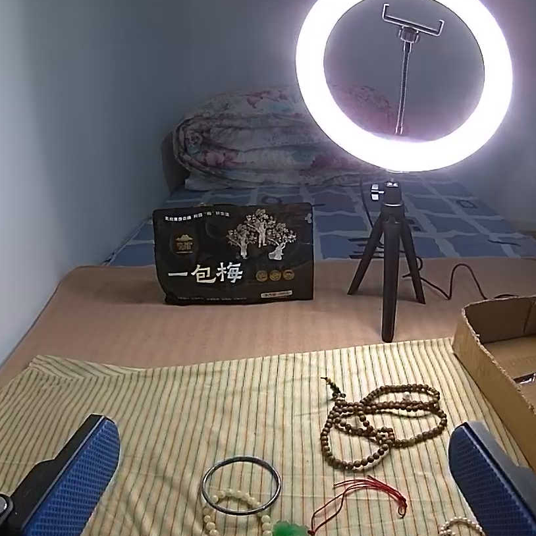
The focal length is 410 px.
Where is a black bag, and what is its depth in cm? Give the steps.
Position in the image: (218, 252)
Edge pixels: (154, 255), (313, 252)
Span in pixels = sqrt((313 - 154)^2 + (255 - 252)^2) = 159 px
Physical span ≈ 23.7 cm
Distance = focal length * physical span / span in pixels = 410 * 23.7 / 159 = 61.1 cm
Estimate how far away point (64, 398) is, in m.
0.44
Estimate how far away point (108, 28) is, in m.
0.74
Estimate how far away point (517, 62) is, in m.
1.39
